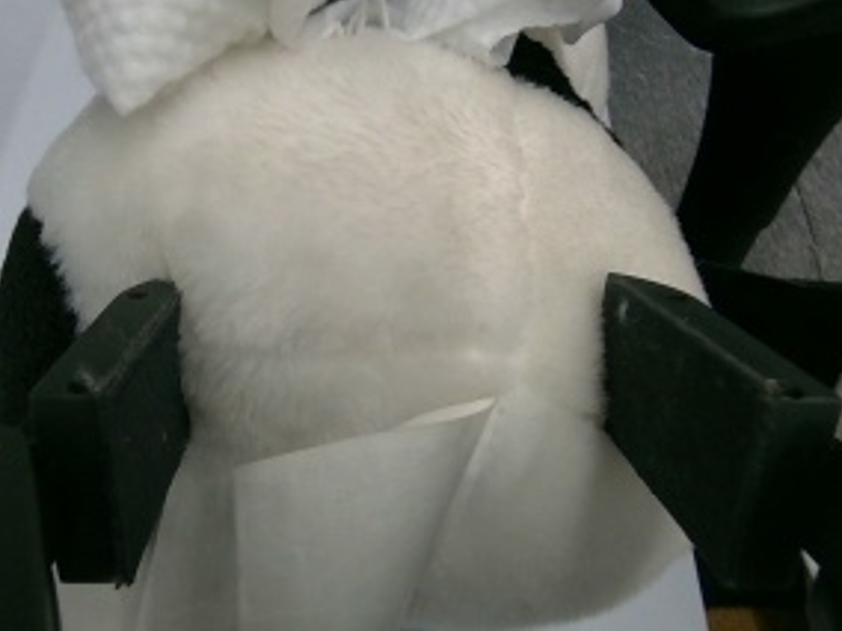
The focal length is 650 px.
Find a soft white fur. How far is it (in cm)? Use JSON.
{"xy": [386, 208], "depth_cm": 8.8}
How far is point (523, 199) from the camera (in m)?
0.094
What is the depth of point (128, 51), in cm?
10.6
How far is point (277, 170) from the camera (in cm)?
10.2
